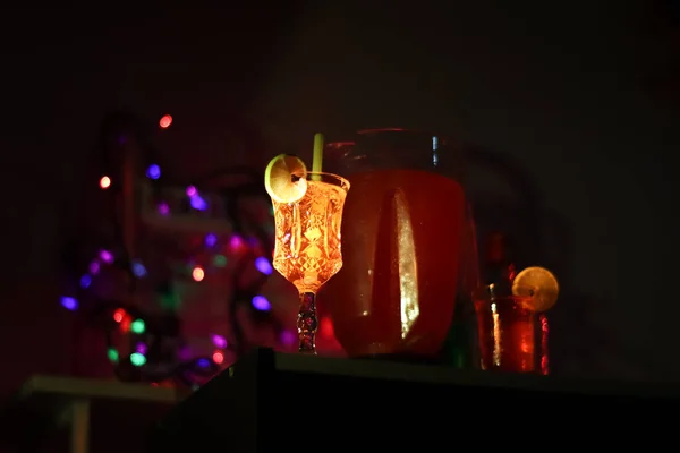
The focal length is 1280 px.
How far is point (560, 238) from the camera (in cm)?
153.3
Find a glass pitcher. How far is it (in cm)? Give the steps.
Position in the image: (399, 242)
Edge pixels: (394, 356), (404, 129)
Apparent size = sqrt((404 - 394)^2 + (356 - 129)^2) = 227 px
Physical size: about 22.1 cm
Distance from the camera = focal length * physical size / apparent size = 1280 * 22.1 / 227 = 124.6 cm
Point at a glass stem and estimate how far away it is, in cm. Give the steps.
Position in the image: (307, 323)
Edge pixels: (307, 292), (307, 352)
Apparent size = 352 - 292 = 60 px
Physical size: about 5.5 cm
Distance from the camera = focal length * physical size / apparent size = 1280 * 5.5 / 60 = 117.3 cm
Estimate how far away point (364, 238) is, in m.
1.250
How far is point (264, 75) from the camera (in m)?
1.498
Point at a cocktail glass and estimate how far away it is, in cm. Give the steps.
Position in the image: (311, 245)
Edge pixels: (299, 351), (317, 172)
Apparent size = sqrt((317 - 299)^2 + (351 - 172)^2) = 180 px
Physical size: about 16.9 cm
Distance from the camera = focal length * physical size / apparent size = 1280 * 16.9 / 180 = 120.2 cm
